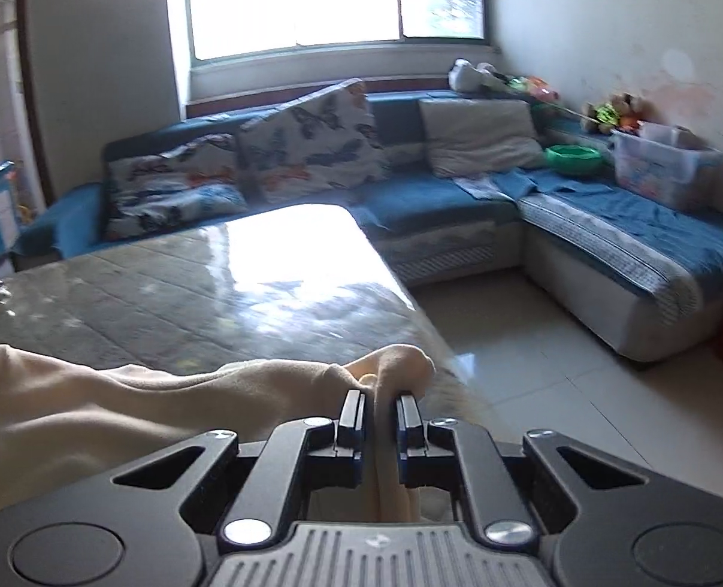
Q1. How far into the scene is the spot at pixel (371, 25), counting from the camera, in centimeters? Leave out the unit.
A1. 258.7

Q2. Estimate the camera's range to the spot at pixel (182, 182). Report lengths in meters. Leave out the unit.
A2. 1.772

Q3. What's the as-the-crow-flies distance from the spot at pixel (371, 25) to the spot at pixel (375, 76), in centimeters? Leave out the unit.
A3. 40.3

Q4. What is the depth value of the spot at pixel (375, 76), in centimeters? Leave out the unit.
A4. 261.1

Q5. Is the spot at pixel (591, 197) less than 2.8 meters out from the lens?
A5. Yes.

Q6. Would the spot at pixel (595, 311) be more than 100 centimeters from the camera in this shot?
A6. Yes.

